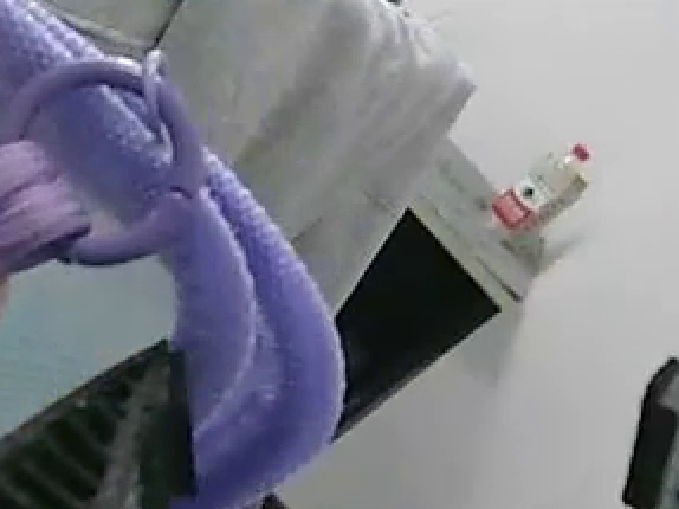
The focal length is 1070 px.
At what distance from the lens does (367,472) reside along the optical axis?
5.973 feet

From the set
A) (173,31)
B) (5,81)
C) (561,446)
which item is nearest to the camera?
(5,81)

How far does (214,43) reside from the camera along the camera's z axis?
64.7cm

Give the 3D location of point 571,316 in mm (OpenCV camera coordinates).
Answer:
(365, 96, 1727)

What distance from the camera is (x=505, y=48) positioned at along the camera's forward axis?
2037 mm

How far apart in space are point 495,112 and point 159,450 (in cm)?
198.9

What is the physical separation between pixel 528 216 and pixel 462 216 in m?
0.235

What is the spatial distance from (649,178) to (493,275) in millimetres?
426

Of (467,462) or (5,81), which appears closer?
(5,81)

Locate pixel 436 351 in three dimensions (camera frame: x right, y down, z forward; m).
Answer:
(0.160, 0.160, 1.806)

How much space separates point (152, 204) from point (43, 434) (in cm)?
3.1

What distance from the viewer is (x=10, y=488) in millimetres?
95

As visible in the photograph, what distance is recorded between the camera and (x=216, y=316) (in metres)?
0.127

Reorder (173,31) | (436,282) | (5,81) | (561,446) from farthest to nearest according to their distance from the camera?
(436,282)
(561,446)
(173,31)
(5,81)

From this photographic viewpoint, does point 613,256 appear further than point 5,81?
Yes

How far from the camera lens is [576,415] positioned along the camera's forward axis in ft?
4.876

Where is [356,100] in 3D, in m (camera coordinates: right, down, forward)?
(0.012, -0.110, 0.758)

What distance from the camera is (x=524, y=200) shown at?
1.954 metres

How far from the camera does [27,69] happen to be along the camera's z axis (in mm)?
118

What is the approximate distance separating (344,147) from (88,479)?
68.5 centimetres

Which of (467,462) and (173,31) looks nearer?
(173,31)

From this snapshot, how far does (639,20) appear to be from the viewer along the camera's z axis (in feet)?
6.480

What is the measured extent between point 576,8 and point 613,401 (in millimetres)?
853
